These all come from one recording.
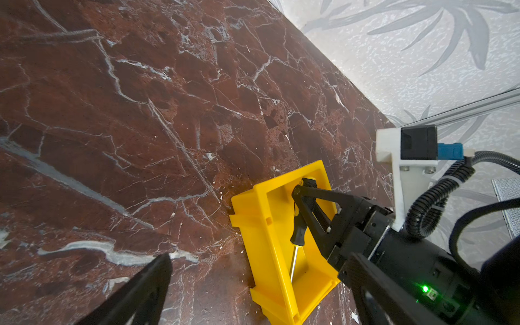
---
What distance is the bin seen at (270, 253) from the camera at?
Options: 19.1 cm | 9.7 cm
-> 19.1 cm
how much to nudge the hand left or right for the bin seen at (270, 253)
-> Right by 1.3 cm
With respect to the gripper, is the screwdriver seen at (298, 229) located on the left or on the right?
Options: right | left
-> right
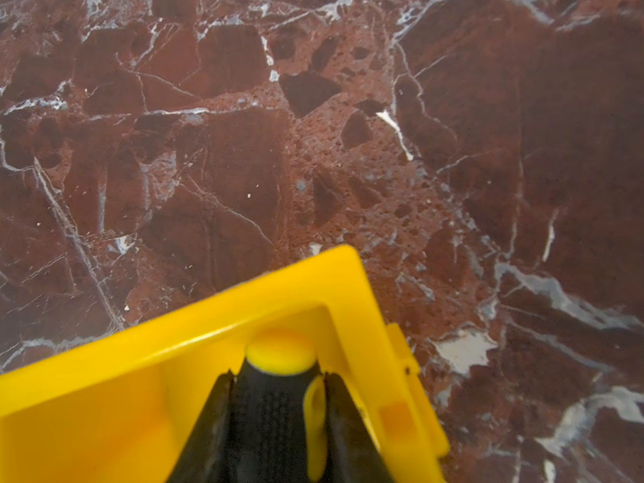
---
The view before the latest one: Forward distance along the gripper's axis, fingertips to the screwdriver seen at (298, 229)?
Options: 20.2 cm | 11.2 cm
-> 11.2 cm
